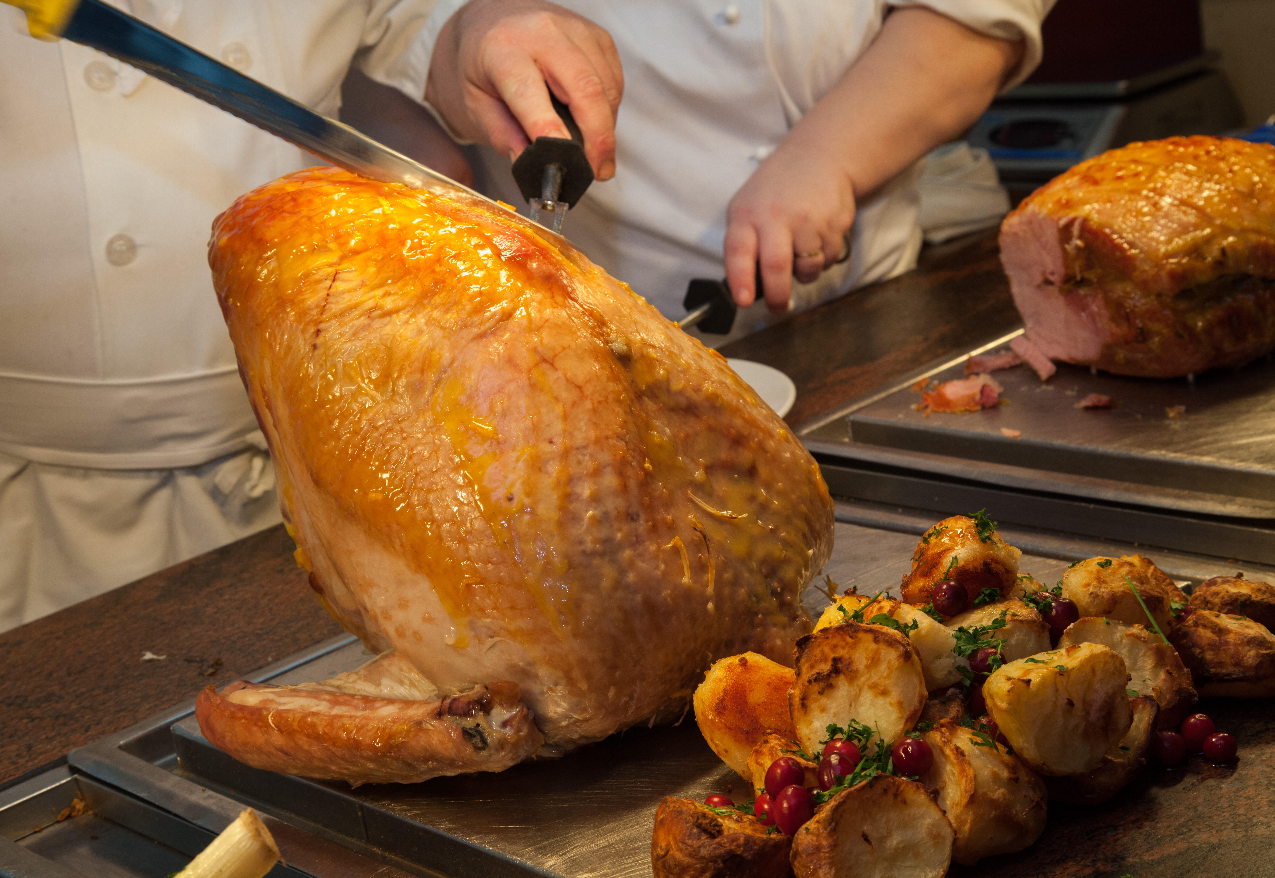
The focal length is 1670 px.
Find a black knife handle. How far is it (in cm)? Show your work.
Position in the image: (557, 157)
Edge pixels: (537, 198), (570, 108)
Span in the image = √((570 - 537)² + (198 - 108)²) = 96 px
True span ≈ 6.3 cm
Distance from the camera = focal length · true span / span in the image = 1670 · 6.3 / 96 = 109.6 cm
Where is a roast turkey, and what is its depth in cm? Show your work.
Position in the image: (494, 484)
Edge pixels: (254, 194), (682, 709)
Span in the image = √((682 - 254)² + (709 - 194)²) = 670 px
True span ≈ 33.8 cm
Distance from the camera = focal length · true span / span in the image = 1670 · 33.8 / 670 = 84.2 cm
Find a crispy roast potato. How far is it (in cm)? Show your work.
Position in the image: (1061, 707)
Edge pixels: (991, 715), (1127, 698)
Span in the image = √((1127 - 991)² + (715 - 698)²) = 137 px
True span ≈ 6.2 cm
Distance from the camera = focal length · true span / span in the image = 1670 · 6.2 / 137 = 75.6 cm
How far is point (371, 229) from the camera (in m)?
0.890
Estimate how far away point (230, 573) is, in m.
1.127
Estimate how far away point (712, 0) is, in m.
1.572
